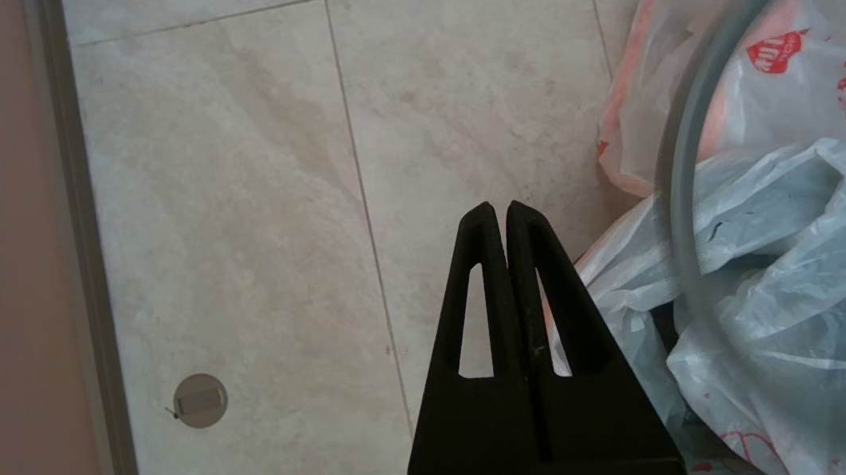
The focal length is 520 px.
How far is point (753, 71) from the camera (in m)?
0.31
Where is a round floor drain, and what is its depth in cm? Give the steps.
Position in the image: (201, 397)
Edges: (200, 373), (200, 428)
Size in the image = 428 − 373 = 55 px
Actual size ≈ 6.1 cm
Distance from the camera = focal length × actual size ÷ size in the image = 520 × 6.1 ÷ 55 = 57.7 cm
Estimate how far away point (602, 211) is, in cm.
58.8
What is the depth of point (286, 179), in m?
0.61
